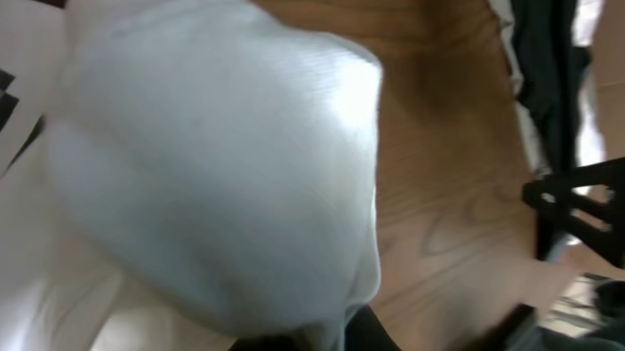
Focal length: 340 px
**Question:** Range to the surface at (509, 141)? (Unit: centimeters) A rough figure will do.
**Answer:** ~50 centimeters

**Question:** Do you think the surface at (569, 190) or the surface at (454, 41) is closer to the camera?
**Answer:** the surface at (569, 190)

**Question:** Between the surface at (408, 119) and the surface at (504, 174), which is further from where the shot was taken?
**Answer:** the surface at (504, 174)

**Question:** is the surface at (546, 119) closer than 23 centimeters to the camera
**Answer:** no

